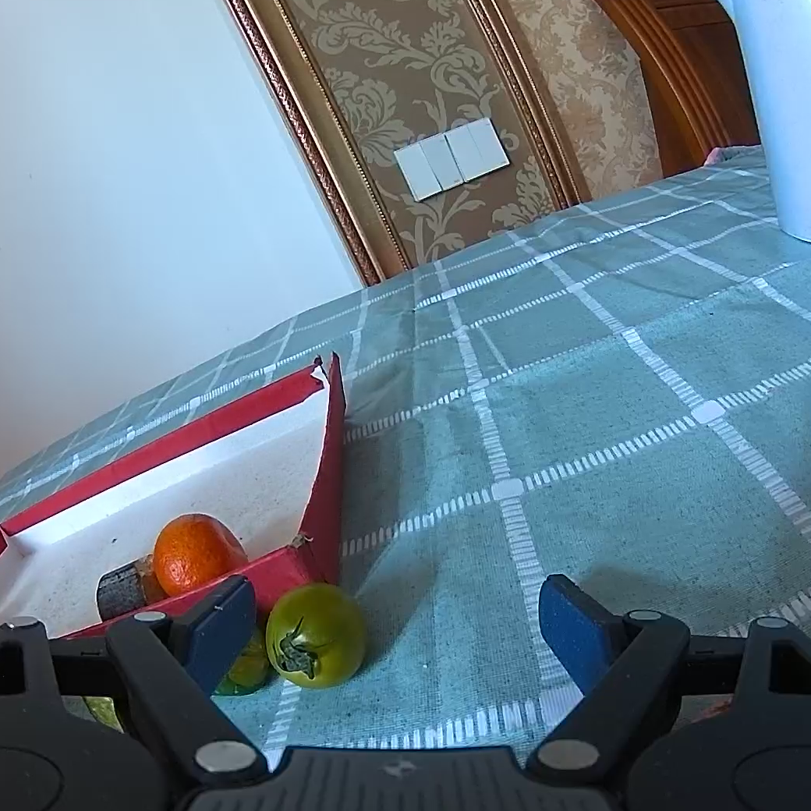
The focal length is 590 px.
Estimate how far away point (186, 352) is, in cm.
92.8
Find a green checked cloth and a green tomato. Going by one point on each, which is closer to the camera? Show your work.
Green checked cloth: at (687, 409), depth ≈ 22.4 cm
Green tomato: at (315, 632), depth ≈ 16.7 cm
Compare the depths: 16.7 < 22.4
Closer: green tomato
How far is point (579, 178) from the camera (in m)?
0.917
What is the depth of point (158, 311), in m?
0.893
